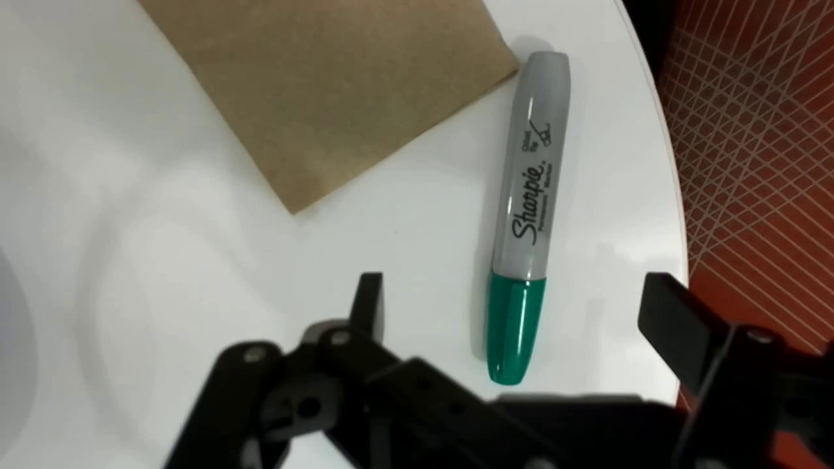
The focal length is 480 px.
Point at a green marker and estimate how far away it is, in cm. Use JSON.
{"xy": [529, 215], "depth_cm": 19.2}
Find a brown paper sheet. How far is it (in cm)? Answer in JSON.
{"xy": [339, 98], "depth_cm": 18.8}
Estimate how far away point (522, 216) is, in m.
0.192
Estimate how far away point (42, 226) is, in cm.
20.6
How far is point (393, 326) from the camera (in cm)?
21.9
